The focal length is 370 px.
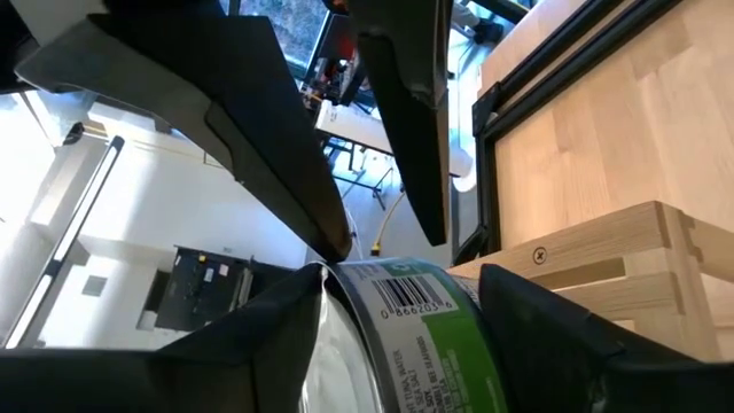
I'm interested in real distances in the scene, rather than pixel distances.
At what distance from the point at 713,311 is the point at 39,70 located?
0.357m

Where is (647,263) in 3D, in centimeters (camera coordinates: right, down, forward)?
(10.4, 2.0, 13.7)

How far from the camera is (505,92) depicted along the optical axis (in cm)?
51.4

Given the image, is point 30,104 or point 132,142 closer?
point 30,104

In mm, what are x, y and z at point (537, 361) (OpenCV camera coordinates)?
(35, 32, 78)

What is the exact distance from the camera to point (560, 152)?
0.414 meters

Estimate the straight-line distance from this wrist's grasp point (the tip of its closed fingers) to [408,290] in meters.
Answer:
0.019

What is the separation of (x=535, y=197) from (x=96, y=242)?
3830mm

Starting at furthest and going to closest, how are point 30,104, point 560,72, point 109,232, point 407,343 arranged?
point 109,232
point 30,104
point 560,72
point 407,343

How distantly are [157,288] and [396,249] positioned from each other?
227.8 cm

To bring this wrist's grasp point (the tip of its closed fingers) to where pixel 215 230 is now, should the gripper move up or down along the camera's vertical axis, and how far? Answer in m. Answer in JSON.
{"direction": "down", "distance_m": 0.167}

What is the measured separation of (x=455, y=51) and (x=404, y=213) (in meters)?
1.105

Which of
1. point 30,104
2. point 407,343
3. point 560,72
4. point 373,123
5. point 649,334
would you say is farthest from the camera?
point 30,104

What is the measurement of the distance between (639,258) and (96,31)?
0.579 feet

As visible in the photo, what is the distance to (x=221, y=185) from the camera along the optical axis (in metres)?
3.744

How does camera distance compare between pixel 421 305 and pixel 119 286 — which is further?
pixel 119 286

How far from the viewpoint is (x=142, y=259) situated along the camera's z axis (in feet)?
11.233

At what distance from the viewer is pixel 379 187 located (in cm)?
323.4

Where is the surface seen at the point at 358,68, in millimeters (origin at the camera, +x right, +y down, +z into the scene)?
(-63, -748, 1944)

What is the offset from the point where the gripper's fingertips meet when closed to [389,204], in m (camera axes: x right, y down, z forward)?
(0.139, -0.065, 2.812)

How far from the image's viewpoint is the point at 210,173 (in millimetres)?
3731

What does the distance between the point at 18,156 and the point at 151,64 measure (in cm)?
375.1

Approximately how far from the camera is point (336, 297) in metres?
0.093

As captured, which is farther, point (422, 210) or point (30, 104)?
point (30, 104)

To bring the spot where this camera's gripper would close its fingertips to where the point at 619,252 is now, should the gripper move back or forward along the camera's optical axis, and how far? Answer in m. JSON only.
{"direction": "forward", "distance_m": 0.038}

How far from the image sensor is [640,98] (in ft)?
1.108

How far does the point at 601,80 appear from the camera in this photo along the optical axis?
0.384 m
